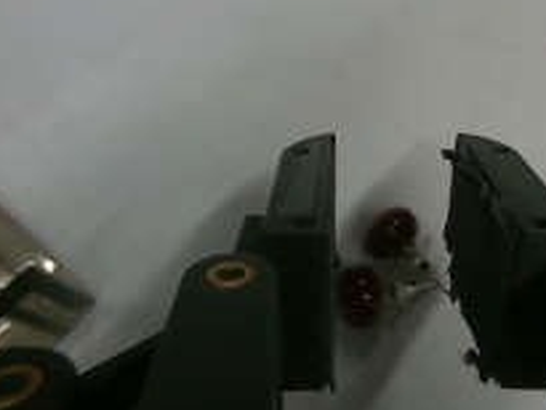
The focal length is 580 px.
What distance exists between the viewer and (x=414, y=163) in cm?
12.2

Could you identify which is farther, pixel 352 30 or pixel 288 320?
pixel 352 30

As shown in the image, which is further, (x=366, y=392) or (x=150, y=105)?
(x=150, y=105)

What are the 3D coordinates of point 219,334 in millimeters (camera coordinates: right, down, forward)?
(-5, 13, 63)

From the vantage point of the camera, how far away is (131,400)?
70 mm

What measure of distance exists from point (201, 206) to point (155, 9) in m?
0.05

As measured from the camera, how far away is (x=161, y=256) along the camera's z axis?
11.6 cm

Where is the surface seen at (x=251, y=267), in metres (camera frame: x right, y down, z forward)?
(-0.002, 0.008, 0.073)

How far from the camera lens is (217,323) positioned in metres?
0.07

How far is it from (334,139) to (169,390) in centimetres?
7.4

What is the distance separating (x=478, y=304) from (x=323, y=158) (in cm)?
3.3

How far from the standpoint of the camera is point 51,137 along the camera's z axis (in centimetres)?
12.5

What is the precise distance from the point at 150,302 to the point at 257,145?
38mm

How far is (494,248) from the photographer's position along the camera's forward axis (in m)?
0.07

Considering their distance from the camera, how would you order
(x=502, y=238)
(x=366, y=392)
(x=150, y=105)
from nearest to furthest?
(x=502, y=238) → (x=366, y=392) → (x=150, y=105)

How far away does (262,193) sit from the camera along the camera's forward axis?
0.12m

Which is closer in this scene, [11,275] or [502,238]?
[502,238]

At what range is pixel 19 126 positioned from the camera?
0.414ft

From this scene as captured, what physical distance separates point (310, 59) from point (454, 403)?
78 millimetres

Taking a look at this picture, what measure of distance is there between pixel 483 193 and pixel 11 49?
0.352 feet

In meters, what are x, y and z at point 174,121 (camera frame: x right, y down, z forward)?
(-0.021, -0.018, 0.126)

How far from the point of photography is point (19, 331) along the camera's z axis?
4.41 inches

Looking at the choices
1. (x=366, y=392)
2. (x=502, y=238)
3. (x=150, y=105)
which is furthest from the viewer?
(x=150, y=105)
